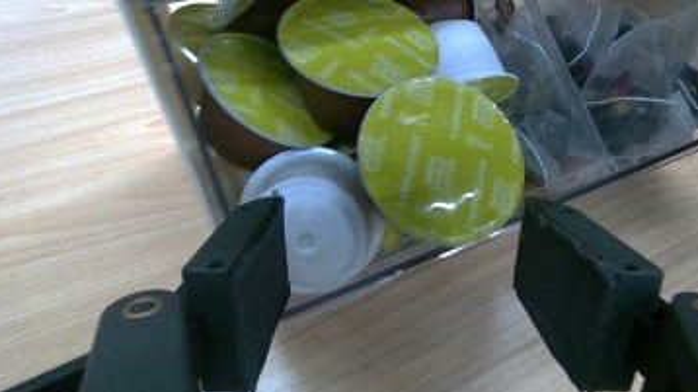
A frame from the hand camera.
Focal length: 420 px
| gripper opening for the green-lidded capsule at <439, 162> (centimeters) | 5 |
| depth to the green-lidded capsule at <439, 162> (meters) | 0.12 |
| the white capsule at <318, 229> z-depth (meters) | 0.12 |
